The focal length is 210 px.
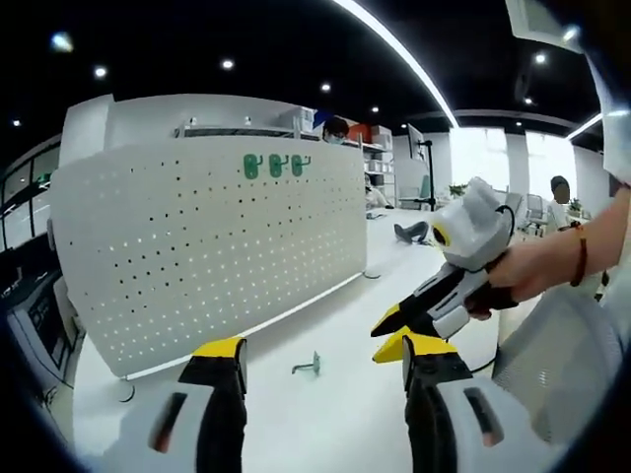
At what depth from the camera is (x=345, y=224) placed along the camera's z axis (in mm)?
538

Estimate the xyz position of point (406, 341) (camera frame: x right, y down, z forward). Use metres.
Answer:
(0.049, 0.057, 0.102)

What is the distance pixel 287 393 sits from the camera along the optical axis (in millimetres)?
238

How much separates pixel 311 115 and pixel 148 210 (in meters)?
3.192

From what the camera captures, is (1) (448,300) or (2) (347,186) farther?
(2) (347,186)

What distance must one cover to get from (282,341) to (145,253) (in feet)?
0.931

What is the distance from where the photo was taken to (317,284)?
49.7 centimetres

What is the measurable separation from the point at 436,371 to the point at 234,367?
0.086 metres

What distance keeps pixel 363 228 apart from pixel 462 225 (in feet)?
1.455

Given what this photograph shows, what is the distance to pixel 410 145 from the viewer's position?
1.689 meters

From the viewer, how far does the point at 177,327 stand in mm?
272

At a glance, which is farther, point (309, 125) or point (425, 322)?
point (309, 125)

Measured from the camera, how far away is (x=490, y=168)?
3.617m

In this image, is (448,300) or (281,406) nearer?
(448,300)

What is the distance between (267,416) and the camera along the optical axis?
197 mm

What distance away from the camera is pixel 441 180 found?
4.482 m

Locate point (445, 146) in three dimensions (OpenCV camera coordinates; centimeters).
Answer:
(318.2, -242.9, 423.3)

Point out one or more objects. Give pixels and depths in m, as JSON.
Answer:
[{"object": "loose green hook", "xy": [309, 366], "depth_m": 0.291}, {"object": "white table", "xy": [325, 414], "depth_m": 0.202}, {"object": "white pegboard", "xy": [212, 250], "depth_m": 0.310}]
